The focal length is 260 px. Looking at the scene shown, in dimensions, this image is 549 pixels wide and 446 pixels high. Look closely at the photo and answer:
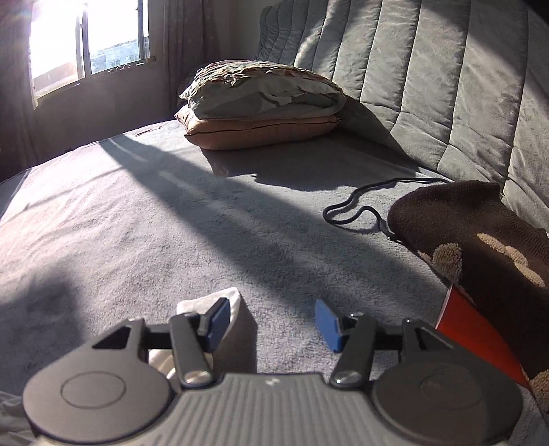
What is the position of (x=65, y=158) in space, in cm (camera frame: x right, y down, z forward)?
(-101.5, -40.4, 89.5)

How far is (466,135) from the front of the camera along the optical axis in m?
0.347

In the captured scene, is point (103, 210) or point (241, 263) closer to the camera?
point (241, 263)

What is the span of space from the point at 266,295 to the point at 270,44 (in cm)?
128.2

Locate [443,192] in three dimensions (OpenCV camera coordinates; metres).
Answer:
(0.227, -0.065, 0.285)

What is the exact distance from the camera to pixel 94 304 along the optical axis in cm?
23.3

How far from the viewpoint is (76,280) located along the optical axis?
0.261 m

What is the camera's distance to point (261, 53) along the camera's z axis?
107.4cm

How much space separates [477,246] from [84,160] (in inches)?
46.00

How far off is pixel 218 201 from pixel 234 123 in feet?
0.834

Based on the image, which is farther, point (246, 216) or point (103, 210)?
point (103, 210)

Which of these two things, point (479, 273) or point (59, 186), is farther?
point (59, 186)

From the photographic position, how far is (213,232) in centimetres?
33.0

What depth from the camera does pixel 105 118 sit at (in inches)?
68.77

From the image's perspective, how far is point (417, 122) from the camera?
0.447 meters

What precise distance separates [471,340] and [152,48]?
8.681ft

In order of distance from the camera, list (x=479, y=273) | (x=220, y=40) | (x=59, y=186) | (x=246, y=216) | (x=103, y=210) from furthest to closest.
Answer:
1. (x=220, y=40)
2. (x=59, y=186)
3. (x=103, y=210)
4. (x=246, y=216)
5. (x=479, y=273)

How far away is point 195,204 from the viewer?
15.56 inches

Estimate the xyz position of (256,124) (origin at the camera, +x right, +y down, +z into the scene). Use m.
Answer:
(-0.041, -0.276, 0.561)

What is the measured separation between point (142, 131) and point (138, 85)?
1.221 m

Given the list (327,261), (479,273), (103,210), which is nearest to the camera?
(479,273)

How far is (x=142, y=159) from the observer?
65.6 centimetres

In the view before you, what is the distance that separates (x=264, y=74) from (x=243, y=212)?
15.51 inches
